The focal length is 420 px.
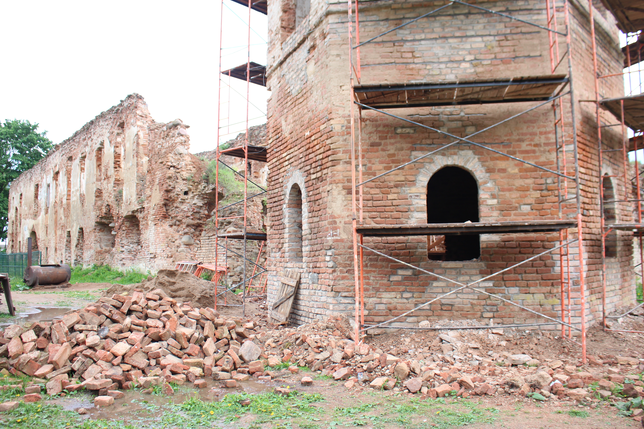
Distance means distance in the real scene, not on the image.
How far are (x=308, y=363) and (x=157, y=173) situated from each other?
532 inches

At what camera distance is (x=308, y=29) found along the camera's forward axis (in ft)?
28.0

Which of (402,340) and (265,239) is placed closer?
(402,340)

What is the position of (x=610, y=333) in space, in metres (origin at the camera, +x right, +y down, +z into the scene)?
(5.04, 2.09, 7.32)

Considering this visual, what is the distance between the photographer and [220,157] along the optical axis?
788 inches

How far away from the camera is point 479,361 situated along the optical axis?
6.05m

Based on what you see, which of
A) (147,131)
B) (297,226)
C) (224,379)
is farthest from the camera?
(147,131)

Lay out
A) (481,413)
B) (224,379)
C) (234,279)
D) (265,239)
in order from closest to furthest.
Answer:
1. (481,413)
2. (224,379)
3. (265,239)
4. (234,279)

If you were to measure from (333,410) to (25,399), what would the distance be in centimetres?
346

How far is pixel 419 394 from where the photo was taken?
16.7 ft

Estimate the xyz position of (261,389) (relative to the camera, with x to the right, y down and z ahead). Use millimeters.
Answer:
(-786, 2295, 5510)

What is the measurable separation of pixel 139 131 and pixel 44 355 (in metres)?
15.5

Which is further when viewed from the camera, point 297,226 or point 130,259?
point 130,259

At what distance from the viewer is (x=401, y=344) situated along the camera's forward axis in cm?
668

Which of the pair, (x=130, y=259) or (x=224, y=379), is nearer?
(x=224, y=379)

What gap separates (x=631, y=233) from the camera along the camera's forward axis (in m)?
8.78

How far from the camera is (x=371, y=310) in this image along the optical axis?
282 inches

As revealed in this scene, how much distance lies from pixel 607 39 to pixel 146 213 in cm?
1696

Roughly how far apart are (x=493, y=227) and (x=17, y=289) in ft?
58.0

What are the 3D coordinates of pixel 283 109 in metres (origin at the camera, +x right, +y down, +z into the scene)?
(-0.88, -2.39, 9.55)

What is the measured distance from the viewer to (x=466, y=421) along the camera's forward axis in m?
4.29

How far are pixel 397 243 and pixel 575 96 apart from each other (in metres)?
4.37

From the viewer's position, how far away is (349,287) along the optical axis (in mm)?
7414
